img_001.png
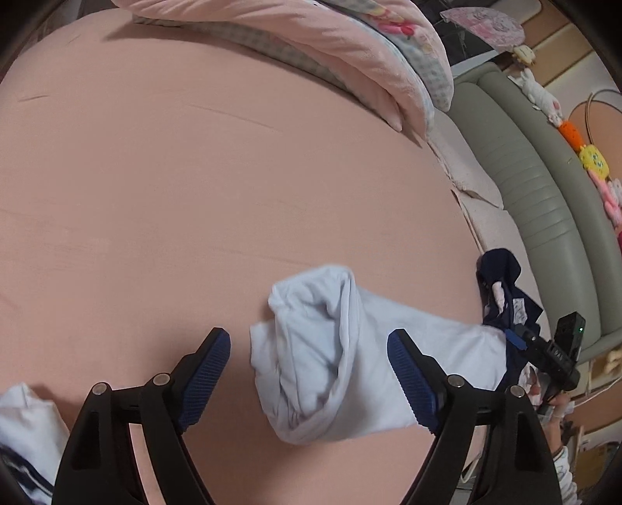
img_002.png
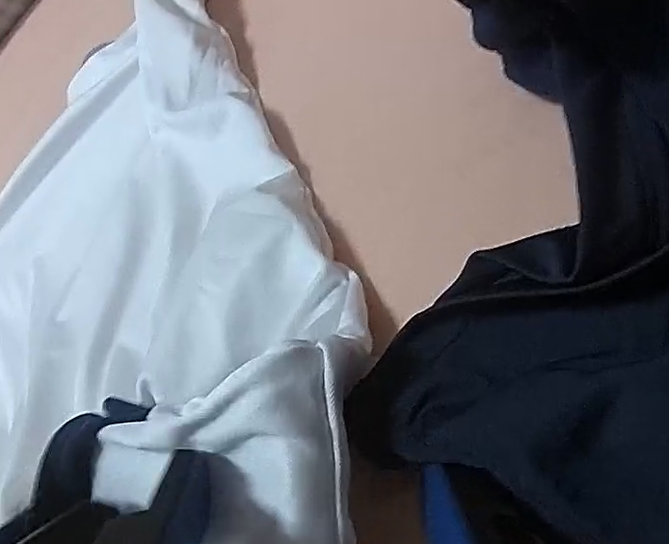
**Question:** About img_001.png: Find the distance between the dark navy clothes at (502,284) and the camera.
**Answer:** approx. 41.2 cm

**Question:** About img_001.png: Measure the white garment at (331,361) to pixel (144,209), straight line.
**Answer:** approx. 18.9 cm

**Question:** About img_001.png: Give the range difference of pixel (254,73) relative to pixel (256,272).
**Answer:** approx. 14.4 cm

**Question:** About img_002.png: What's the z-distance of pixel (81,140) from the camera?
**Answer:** approx. 29.0 cm

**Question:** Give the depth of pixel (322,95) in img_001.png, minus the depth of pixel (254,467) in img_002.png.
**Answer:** 30.6 cm

